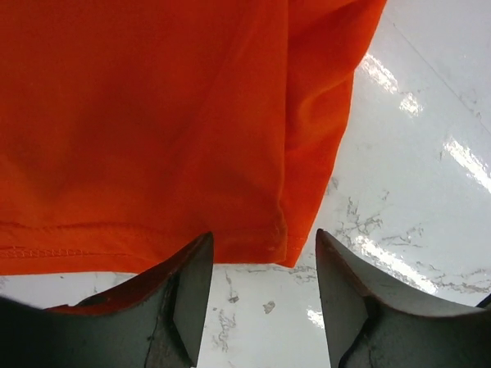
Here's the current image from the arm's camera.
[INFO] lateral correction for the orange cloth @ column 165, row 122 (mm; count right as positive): -43
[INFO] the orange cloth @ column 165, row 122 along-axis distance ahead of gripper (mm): 35
